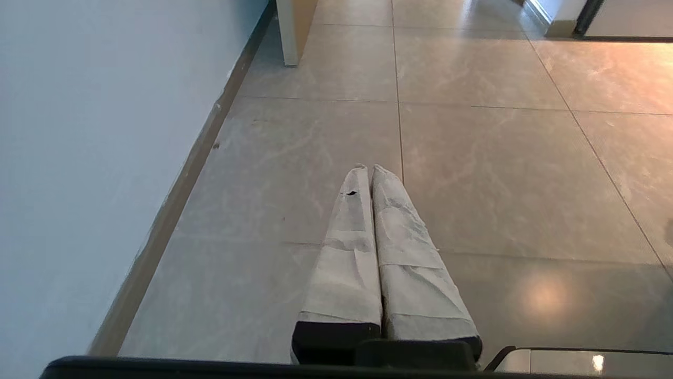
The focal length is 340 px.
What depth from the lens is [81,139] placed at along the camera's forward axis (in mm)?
589

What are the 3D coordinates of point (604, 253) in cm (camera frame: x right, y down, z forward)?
(67.5, 14.7, 84.4)

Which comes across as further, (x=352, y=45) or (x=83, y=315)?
(x=352, y=45)

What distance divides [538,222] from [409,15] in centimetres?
131.2

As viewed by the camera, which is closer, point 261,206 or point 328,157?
point 261,206

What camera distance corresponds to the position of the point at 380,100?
4.158ft

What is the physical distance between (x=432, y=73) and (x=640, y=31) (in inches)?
39.81

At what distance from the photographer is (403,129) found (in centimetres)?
115.9

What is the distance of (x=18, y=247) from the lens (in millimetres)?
488

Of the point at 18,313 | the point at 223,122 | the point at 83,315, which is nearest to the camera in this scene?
the point at 18,313

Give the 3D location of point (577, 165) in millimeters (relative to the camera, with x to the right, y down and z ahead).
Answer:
(751, -91, 1044)

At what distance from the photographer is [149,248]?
79.1 cm

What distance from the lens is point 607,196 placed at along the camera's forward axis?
3.161 ft

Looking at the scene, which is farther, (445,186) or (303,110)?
(303,110)

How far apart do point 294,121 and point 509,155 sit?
71.7 centimetres

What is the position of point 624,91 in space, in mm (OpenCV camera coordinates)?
(1119, -398, 1299)

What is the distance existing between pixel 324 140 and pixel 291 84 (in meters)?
0.36

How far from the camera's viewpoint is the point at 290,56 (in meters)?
1.38

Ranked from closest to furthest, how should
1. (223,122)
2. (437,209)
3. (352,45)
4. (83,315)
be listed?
(83,315) < (437,209) < (223,122) < (352,45)

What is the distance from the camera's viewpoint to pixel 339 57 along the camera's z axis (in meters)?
1.48

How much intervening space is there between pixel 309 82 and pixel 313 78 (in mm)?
36

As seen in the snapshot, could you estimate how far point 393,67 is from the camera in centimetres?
142.1

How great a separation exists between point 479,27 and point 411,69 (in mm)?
555
